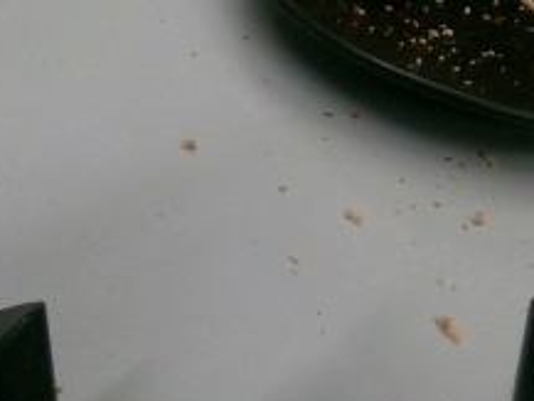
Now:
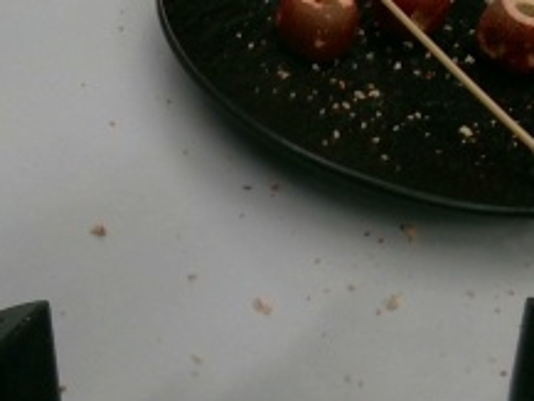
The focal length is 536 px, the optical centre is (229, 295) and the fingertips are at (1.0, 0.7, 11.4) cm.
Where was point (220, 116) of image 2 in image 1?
[301, 42]
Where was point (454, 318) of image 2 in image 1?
out of view
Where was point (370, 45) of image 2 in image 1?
out of view
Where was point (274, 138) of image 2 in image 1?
[359, 54]
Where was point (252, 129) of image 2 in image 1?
[337, 46]
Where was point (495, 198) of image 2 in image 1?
out of view
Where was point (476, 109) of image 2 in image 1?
out of view
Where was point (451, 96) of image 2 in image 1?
[522, 38]
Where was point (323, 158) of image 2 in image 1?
[413, 76]
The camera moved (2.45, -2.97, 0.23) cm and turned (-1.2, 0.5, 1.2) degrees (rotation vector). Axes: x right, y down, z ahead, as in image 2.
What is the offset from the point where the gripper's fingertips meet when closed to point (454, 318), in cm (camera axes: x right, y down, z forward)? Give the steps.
In image 1: out of view, so can't triangulate
Estimated depth ≈ 15.6 cm
Right of the camera = (x − centre x) × depth ÷ focal length = (454 − 229) × 15.6 ÷ 536 = 6.5 cm
Down from the camera = (y − centre y) × depth ÷ focal length = (318 − 295) × 15.6 ÷ 536 = 0.7 cm
Offset = (right, down, depth) − fingertips = (6.5, 0.7, 15.6) − (1.0, 0.7, 11.4) = (5.5, 0.0, 4.2) cm
Between the fingers? no
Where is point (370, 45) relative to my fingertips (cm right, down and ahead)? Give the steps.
In image 1: out of view, so can't triangulate
Estimated depth ≈ 21.1 cm
Right of the camera = (x − centre x) × depth ÷ focal length = (370 − 229) × 21.1 ÷ 536 = 5.6 cm
Down from the camera = (y − centre y) × depth ÷ focal length = (45 − 295) × 21.1 ÷ 536 = -9.8 cm
Offset = (right, down, depth) − fingertips = (5.6, -9.8, 21.1) − (1.0, 0.7, 11.4) = (4.6, -10.5, 9.7) cm
Between the fingers? no
